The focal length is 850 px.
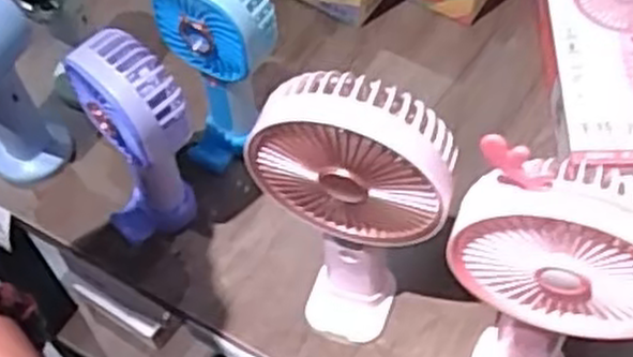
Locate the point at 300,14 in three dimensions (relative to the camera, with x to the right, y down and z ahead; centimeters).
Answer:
(-1.4, -14.0, 73.5)

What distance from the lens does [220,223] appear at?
23.99 inches

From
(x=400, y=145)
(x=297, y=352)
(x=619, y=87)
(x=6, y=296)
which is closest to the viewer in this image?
(x=6, y=296)

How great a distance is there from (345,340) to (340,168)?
17.3 cm

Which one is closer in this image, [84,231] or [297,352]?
[297,352]

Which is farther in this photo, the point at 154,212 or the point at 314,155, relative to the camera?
the point at 154,212

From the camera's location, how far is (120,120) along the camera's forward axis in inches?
19.47

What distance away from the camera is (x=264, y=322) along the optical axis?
574mm

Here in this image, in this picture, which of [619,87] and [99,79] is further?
[619,87]

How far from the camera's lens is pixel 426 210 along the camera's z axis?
17.35 inches

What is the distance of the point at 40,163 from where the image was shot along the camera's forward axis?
2.102ft

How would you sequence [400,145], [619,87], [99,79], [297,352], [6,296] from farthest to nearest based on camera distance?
[619,87] > [297,352] > [99,79] > [400,145] > [6,296]

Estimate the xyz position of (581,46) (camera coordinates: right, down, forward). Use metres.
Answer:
(0.198, -0.099, 0.640)

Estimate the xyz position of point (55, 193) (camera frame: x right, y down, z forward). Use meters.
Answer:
(-0.195, 0.011, 0.638)

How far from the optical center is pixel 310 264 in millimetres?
590

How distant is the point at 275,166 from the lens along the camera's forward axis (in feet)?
1.473

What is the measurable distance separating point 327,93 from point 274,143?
0.039m

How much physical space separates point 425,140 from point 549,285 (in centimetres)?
9.5

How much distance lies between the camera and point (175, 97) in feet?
1.652

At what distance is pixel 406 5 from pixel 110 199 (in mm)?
295

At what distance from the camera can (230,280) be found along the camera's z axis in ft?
1.931

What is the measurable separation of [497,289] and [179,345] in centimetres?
52.7

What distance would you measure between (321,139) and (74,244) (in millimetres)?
272
